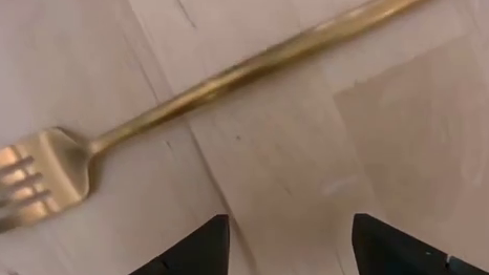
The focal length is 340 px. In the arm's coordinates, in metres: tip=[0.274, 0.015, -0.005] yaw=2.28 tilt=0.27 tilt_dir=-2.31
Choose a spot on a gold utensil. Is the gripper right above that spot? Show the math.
Gold utensil: pixel (32, 180)
Going straight down, the gripper lands at: (295, 221)
Error right in the image ~ -0.088 m
Error up in the image ~ 0.014 m
Image right, in the arm's axes = (cos(yaw), sin(yaw)) = (cos(2.28), sin(2.28)) = (-0.651, 0.759)
Image up, in the arm's axes = (-sin(yaw), cos(yaw)) = (-0.759, -0.651)
Move = error right * image right + error up * image up = -0.088 * (-0.651, 0.759) + 0.014 * (-0.759, -0.651) = (0.047, -0.076) m
New position = tip + move = (0.274, 0.015) + (0.047, -0.076) = (0.321, -0.061) m
Distance to move = sqrt(0.047**2 + (-0.076)**2) = 0.089 m
Lined up (within 0.02 m)? 0.089 >= 0.02, so no
